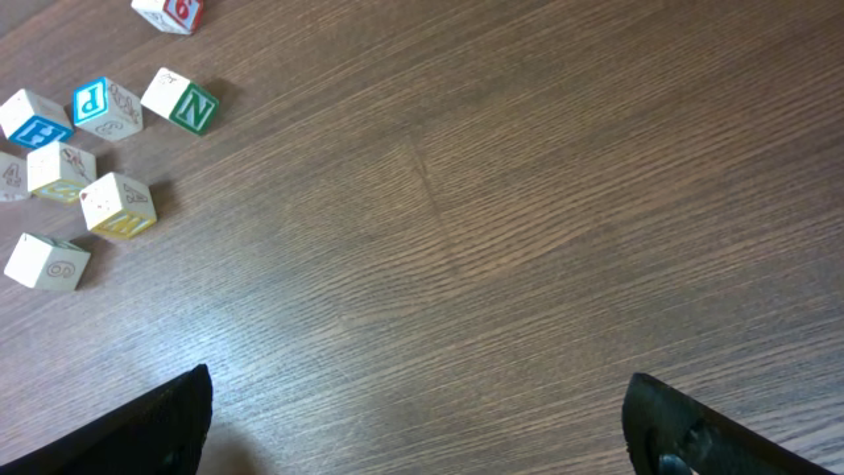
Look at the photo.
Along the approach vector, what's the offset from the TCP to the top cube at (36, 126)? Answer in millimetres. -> 254 millimetres.
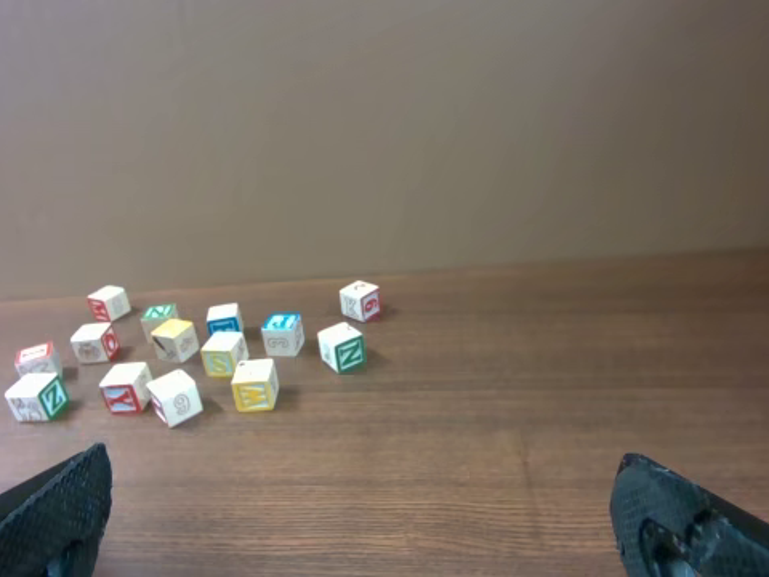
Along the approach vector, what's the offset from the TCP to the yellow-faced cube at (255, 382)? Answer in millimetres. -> 268 millimetres.
